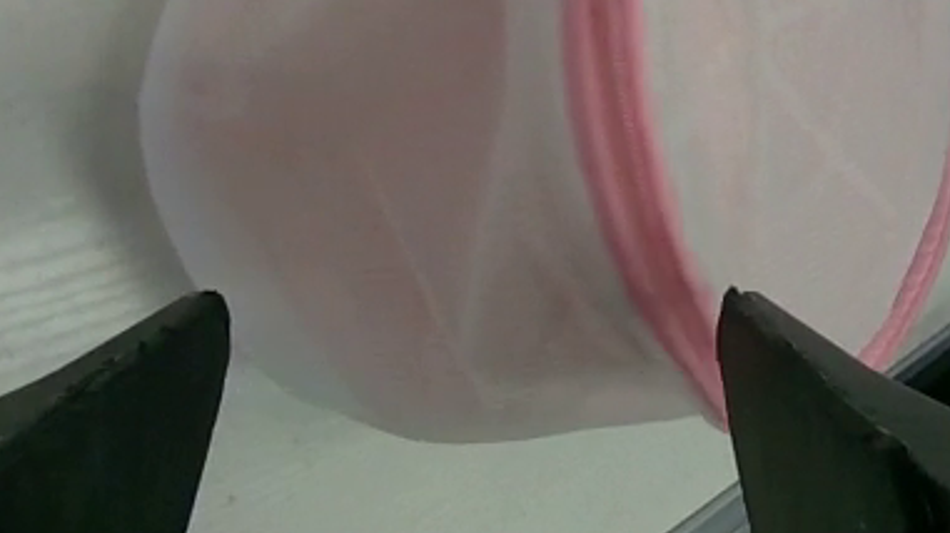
If the hand keeps moving straight where it points, how far until the fingertips are level with the laundry bag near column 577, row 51? 4 cm
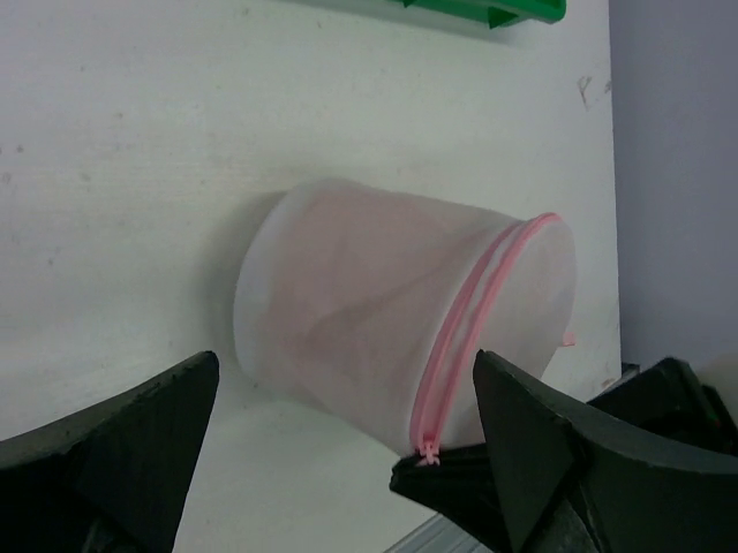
If the hand keeps moving straight where it points, how far until the fingertips are level with the laundry bag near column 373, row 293? 6 cm
